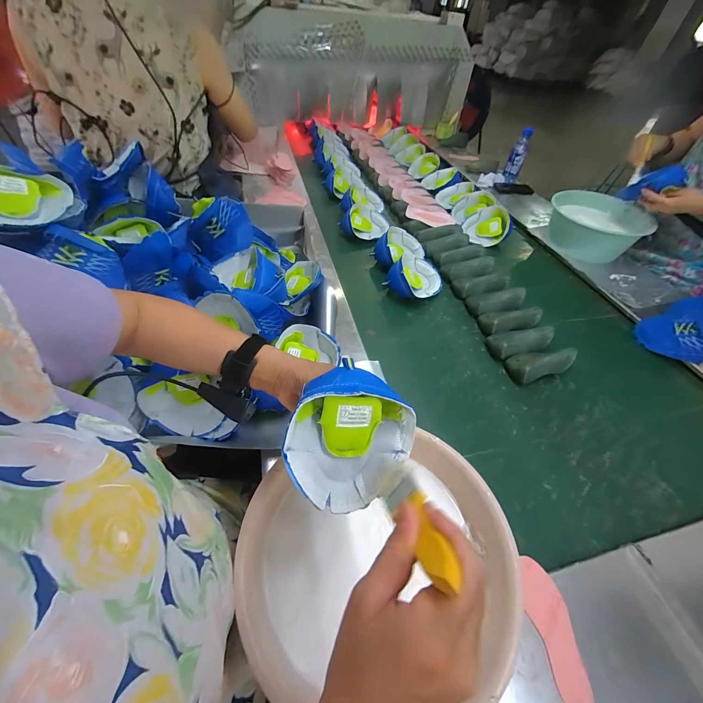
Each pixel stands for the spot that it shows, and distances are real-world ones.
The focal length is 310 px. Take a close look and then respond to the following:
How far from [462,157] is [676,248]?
1088mm

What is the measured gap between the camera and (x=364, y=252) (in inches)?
40.39

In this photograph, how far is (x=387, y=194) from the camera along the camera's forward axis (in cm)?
130.1

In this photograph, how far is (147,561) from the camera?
209mm

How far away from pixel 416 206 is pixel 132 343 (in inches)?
43.62

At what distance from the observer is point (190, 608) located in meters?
0.226

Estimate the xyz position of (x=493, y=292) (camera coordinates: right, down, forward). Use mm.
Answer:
(397, -163, 869)

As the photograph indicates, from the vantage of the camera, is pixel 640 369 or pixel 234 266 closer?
pixel 234 266

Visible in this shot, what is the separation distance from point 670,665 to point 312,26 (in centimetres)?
233.7

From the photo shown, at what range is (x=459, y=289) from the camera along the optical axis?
904mm

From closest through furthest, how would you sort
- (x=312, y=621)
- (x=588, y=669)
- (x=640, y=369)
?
1. (x=312, y=621)
2. (x=588, y=669)
3. (x=640, y=369)

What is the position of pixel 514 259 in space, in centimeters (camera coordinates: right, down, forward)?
(58.4, -32.9, 111.4)

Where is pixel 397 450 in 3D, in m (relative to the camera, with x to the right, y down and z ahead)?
(0.049, 0.104, 0.329)

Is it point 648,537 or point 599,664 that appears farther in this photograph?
point 648,537

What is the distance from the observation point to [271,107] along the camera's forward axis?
1689 mm

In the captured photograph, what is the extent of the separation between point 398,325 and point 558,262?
0.711 metres

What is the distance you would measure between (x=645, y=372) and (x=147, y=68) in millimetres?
1392

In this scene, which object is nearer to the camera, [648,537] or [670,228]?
[648,537]

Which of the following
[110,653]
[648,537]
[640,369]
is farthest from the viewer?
[640,369]

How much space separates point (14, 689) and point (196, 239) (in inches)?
28.50

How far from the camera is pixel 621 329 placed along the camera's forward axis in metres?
0.878

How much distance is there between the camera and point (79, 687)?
0.144 metres

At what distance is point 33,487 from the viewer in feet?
0.557
